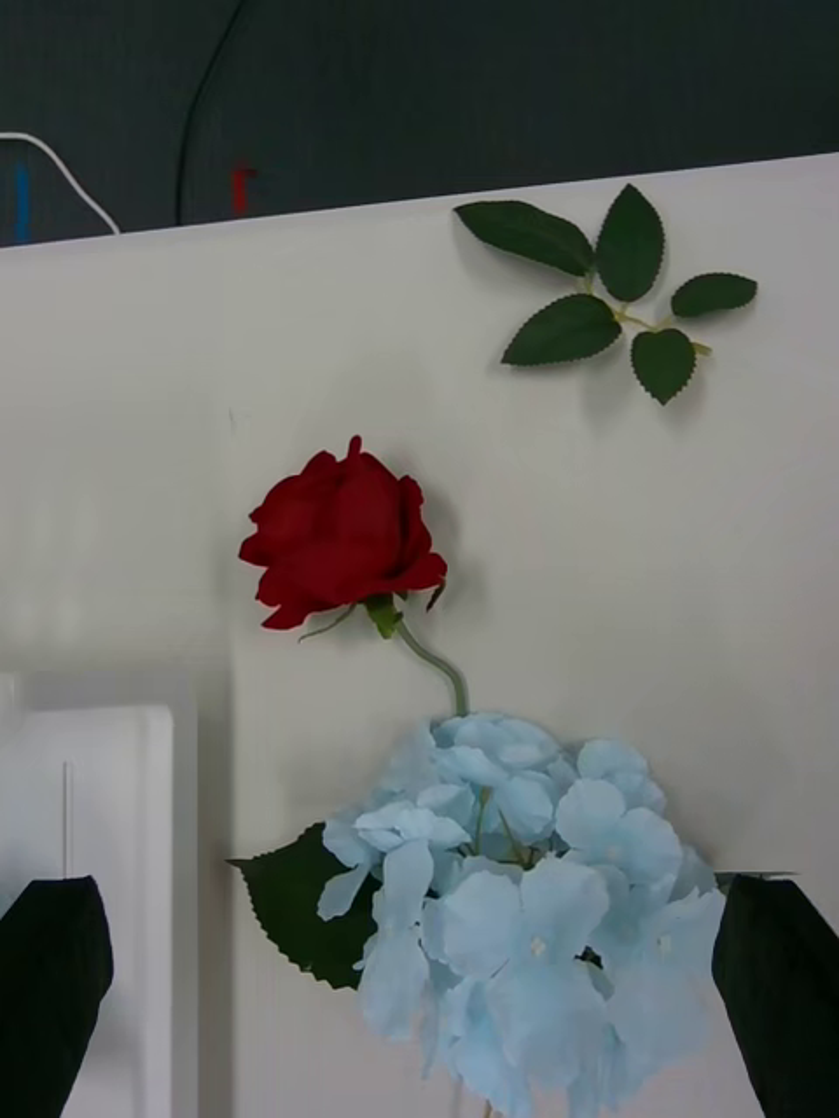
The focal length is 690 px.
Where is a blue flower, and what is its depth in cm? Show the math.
Pixel: (593, 821)
Edge pixels: (561, 798), (675, 876)
Span in pixels = sqrt((675 - 561)^2 + (876 - 798)^2) = 138 px
Actual span: about 5.3 cm
Depth = focal length * actual span / span in pixels = 690 * 5.3 / 138 = 26.5 cm
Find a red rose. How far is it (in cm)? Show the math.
Pixel: (327, 533)
Edge pixels: (247, 561), (421, 503)
Span in pixels = sqrt((421 - 247)^2 + (561 - 503)^2) = 183 px
Actual span: about 8.4 cm
Depth = focal length * actual span / span in pixels = 690 * 8.4 / 183 = 31.7 cm
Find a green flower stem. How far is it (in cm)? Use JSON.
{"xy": [462, 701], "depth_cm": 33.9}
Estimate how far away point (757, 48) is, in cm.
101.6
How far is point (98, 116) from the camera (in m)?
1.107
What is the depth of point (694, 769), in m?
0.328
